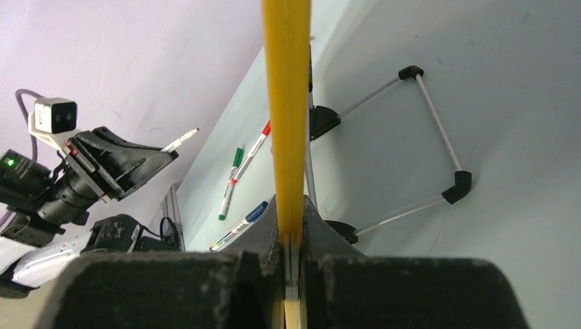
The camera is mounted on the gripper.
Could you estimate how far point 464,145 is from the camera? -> 0.223 m.
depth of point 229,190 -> 0.510 m.
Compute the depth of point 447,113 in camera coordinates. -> 0.247 m.
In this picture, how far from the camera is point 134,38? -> 0.700 m.
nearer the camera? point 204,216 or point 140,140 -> Point 204,216.
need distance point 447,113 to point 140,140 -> 0.760 m.
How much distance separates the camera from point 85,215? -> 0.477 m.
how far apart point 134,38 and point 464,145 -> 0.757 m.
